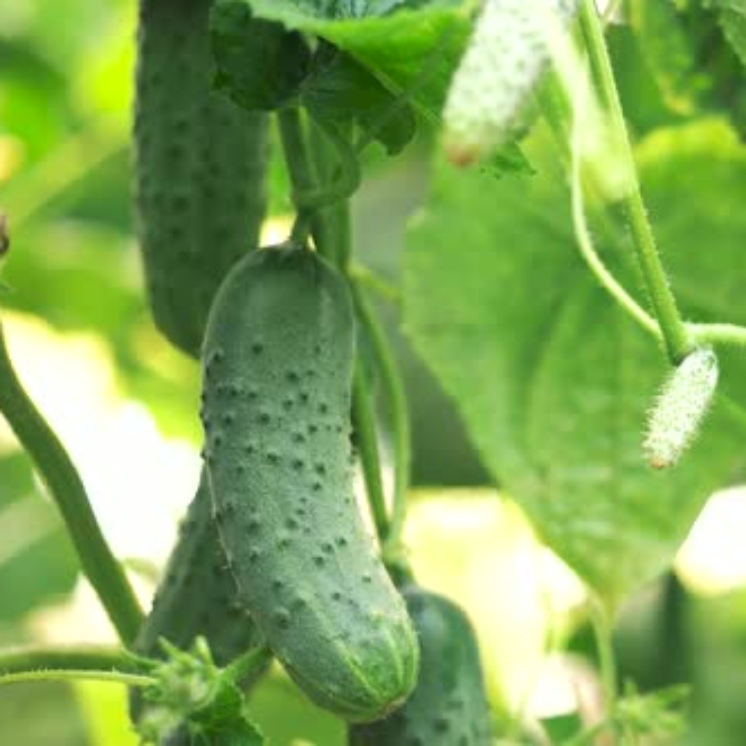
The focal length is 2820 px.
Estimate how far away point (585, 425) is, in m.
0.806
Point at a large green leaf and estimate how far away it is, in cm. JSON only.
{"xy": [603, 367], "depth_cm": 81.1}
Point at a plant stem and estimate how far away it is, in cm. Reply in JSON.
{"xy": [50, 468], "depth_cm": 68.3}
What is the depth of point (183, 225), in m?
0.686
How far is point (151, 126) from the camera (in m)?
0.688
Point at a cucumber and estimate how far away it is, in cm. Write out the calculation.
Position in the image: (297, 481)
Edge pixels: (252, 257), (351, 720)
Apparent span = √((351 - 252)² + (720 - 257)²) = 473 px
Actual span ≈ 10.1 cm
Depth = focal length × actual span / apparent span = 2820 × 10.1 / 473 = 60.2 cm
